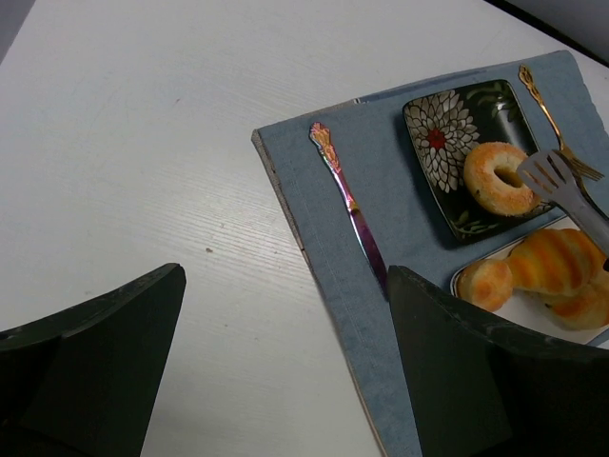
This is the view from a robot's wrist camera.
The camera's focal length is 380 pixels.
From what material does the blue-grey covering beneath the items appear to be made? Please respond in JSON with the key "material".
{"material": "fabric"}
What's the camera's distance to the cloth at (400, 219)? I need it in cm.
around 45.6 cm
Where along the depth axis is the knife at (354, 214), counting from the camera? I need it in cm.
around 44.0 cm
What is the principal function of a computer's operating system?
An operating system manages a computer's hardware and provides services to the programs that run on it.
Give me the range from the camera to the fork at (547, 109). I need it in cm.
around 55.9 cm
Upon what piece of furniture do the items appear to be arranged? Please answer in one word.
Table
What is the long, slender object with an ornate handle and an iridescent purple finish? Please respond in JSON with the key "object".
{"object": "knife"}
